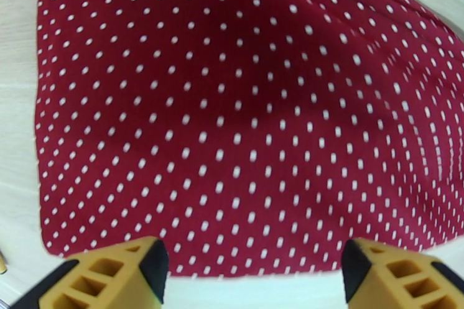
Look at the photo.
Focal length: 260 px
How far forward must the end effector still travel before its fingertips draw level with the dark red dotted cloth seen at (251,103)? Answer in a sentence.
In the gripper's forward direction, the gap from the tips to the dark red dotted cloth seen at (251,103) measures 9.3 centimeters.
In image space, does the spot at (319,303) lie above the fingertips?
No.
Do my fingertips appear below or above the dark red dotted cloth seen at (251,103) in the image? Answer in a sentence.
In the image, the fingertips are below the dark red dotted cloth seen at (251,103).
